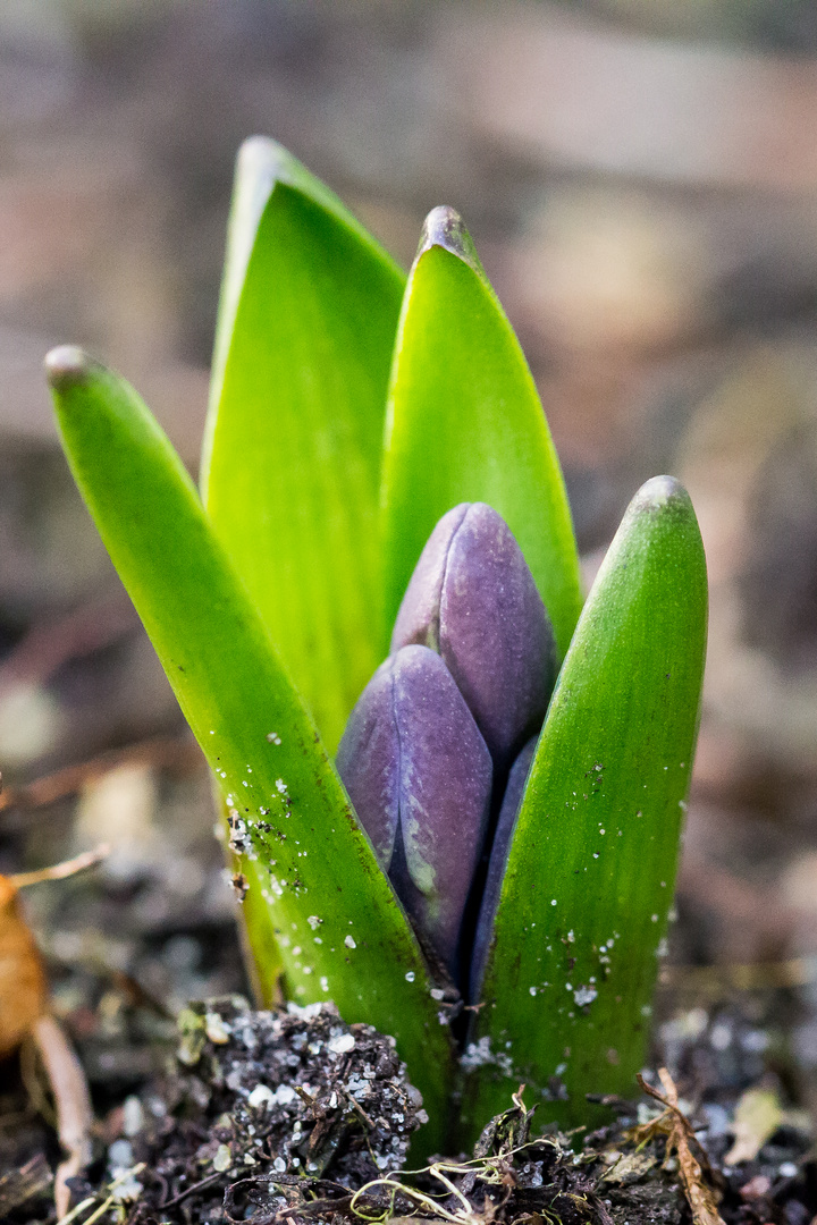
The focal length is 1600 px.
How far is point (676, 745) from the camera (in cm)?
11.0
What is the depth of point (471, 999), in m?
0.118
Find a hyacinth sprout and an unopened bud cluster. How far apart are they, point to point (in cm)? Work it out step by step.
Hyacinth sprout: pixel (414, 659), depth: about 11.3 cm
Unopened bud cluster: pixel (455, 731), depth: about 11.4 cm
Gap in the image plane: about 0.6 cm
Depth gap = 11.4 - 11.3 = 0.1 cm
Straight-line distance = sqrt(gap in the image plane^2 + depth gap^2) = sqrt(0.6^2 + 0.1^2) = 0.6 cm
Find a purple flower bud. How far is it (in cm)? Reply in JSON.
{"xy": [421, 787], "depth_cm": 11.4}
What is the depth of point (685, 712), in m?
0.109
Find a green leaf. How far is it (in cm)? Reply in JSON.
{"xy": [250, 728], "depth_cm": 10.6}
